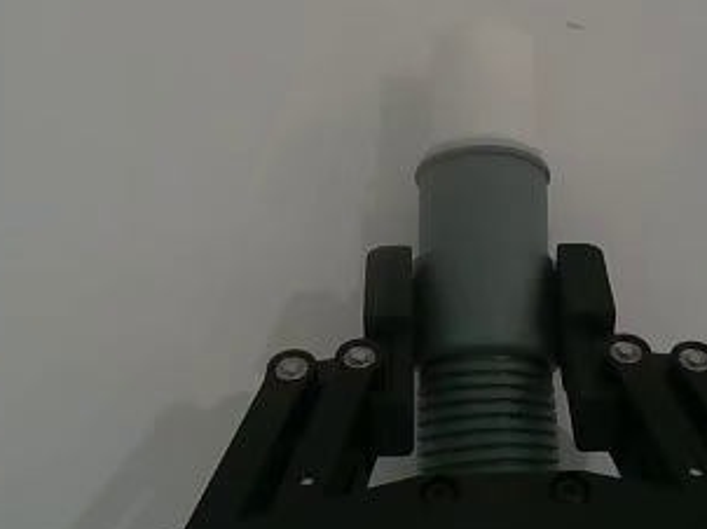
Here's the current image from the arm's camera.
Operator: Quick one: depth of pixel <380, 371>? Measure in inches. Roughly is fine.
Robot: 6
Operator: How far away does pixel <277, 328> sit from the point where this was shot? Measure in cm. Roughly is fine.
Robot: 19
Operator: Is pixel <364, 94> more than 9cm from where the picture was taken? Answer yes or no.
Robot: yes
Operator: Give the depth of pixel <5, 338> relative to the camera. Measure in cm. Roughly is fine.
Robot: 19
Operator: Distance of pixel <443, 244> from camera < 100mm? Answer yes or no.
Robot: no
